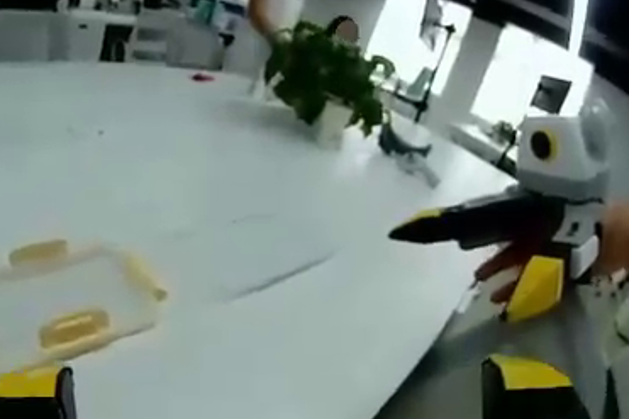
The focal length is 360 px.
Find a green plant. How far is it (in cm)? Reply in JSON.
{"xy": [314, 68], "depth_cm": 84.3}
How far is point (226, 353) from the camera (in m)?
0.290
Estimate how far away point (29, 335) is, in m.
0.225
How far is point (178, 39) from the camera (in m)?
2.681
